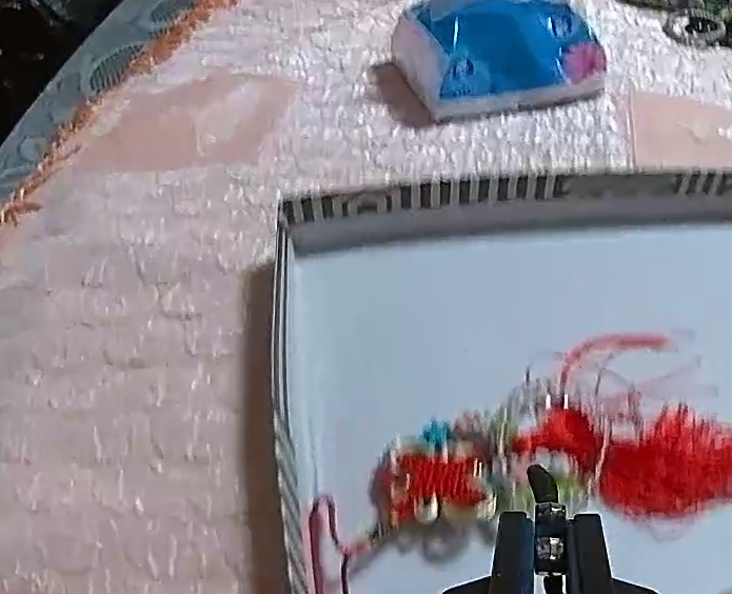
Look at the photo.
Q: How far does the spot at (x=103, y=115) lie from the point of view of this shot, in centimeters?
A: around 47.3 centimeters
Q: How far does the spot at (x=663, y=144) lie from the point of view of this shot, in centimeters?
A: around 40.5 centimeters
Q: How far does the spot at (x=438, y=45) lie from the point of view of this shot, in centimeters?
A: around 40.6 centimeters
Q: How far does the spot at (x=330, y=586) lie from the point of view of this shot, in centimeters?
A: around 23.6 centimeters
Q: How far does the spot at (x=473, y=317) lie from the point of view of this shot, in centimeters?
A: around 31.3 centimeters
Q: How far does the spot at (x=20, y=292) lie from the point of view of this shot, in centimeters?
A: around 36.0 centimeters
